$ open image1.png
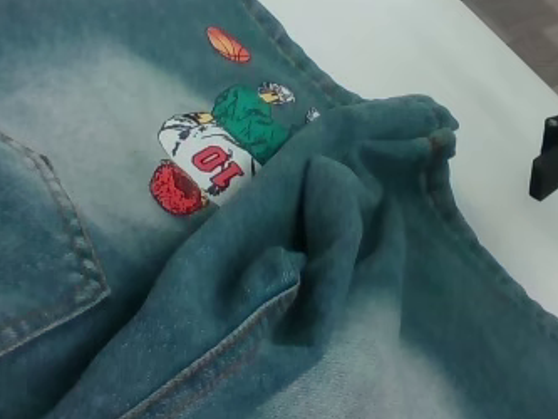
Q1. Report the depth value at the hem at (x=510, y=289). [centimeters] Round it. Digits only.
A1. 52

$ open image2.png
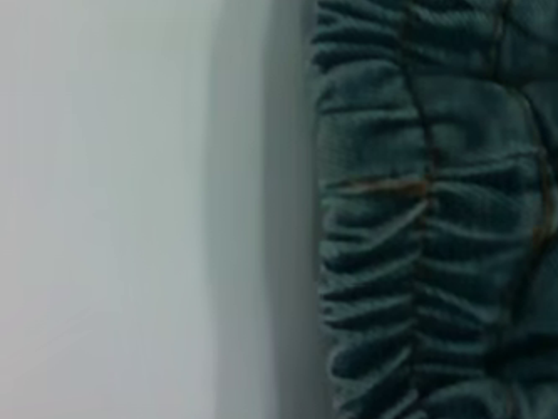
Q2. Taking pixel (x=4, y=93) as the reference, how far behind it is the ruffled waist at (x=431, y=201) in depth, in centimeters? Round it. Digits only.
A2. 3

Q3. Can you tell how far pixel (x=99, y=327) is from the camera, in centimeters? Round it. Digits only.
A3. 17

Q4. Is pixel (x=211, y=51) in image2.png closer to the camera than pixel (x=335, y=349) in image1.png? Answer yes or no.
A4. yes

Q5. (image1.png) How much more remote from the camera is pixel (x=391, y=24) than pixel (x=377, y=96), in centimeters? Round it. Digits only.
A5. 10

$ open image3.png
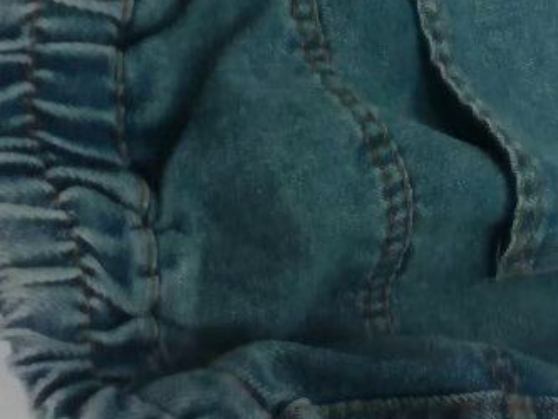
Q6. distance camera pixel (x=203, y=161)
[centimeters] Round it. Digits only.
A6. 21

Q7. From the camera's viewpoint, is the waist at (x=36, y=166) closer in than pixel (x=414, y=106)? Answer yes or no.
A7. yes

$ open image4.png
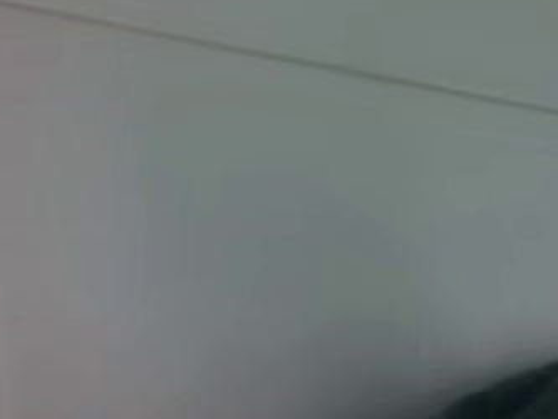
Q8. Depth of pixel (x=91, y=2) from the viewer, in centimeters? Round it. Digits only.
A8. 38

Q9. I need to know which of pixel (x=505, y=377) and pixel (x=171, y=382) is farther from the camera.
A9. pixel (x=505, y=377)

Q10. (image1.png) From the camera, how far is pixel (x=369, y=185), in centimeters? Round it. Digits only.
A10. 46

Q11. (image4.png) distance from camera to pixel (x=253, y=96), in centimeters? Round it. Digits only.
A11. 38

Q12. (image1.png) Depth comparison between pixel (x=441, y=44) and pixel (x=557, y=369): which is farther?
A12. pixel (x=441, y=44)

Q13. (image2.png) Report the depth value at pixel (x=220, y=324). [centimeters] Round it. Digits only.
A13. 18

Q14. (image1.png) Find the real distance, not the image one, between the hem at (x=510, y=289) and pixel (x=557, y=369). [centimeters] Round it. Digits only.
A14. 5

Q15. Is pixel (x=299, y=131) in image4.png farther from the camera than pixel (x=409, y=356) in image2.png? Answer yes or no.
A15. yes

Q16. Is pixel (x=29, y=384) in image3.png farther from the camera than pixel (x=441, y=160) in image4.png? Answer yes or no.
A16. no

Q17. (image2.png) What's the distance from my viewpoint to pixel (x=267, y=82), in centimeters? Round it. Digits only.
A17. 19

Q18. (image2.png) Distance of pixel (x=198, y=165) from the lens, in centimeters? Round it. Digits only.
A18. 18

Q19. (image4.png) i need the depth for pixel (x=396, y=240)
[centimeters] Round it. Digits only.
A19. 37

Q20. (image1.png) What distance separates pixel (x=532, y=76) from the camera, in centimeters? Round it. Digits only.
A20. 84

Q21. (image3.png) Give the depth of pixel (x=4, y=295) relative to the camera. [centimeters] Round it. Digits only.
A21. 19

